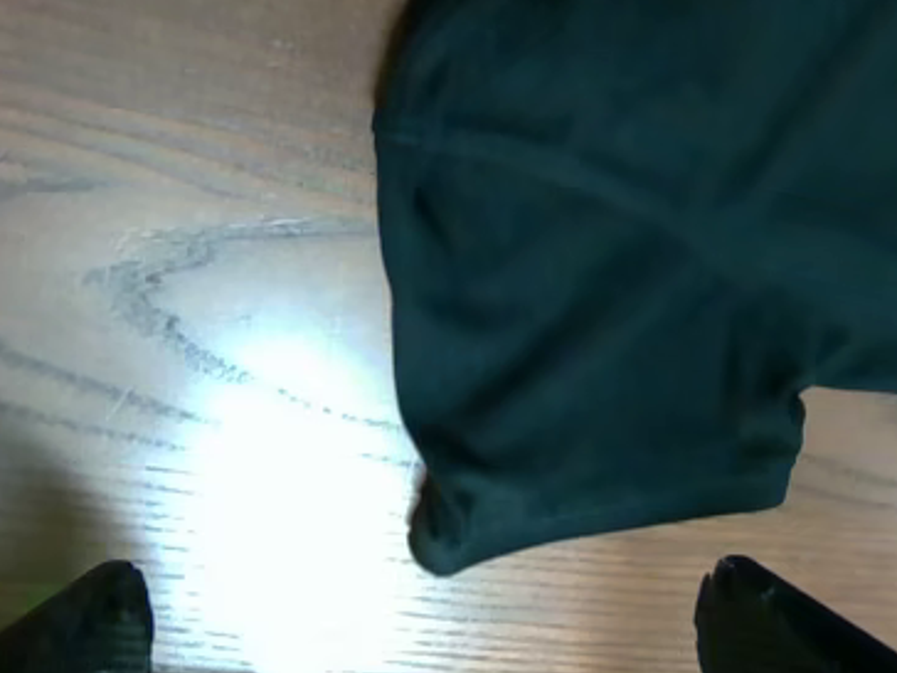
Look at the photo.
left or right of the jaws: the dark fabric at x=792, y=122
=> Right
How far is the dark fabric in front of your fingers, counting only the direction they point? Report lengths in cm.
=> 21.3 centimeters
wrist view, how much up or down to line the jaws with the dark fabric? Report lengths in cm.
=> Up by 1.0 centimeters
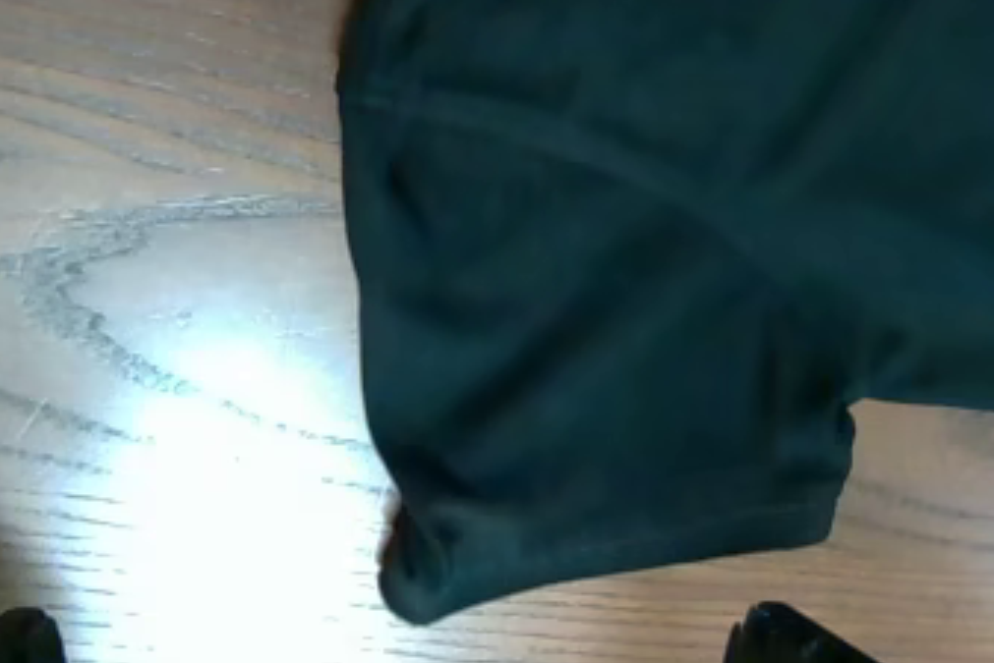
left or right of the jaws: the black fabric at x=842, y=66
=> Right
How far is the black fabric in front of your fingers, counting only the direction they point? Report lengths in cm.
=> 21.3 centimeters
wrist view, how much up or down to line the jaws with the black fabric? Report lengths in cm.
=> Up by 1.5 centimeters
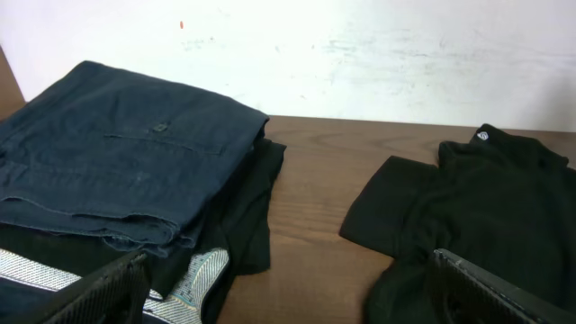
left or right of the jaws: the dark-blue garment at x=127, y=144
=> Left
How far is the dark-blue garment at x=127, y=144 in front of your fingers, counting only the direction they point? Report lengths in cm.
=> 18.1 centimeters
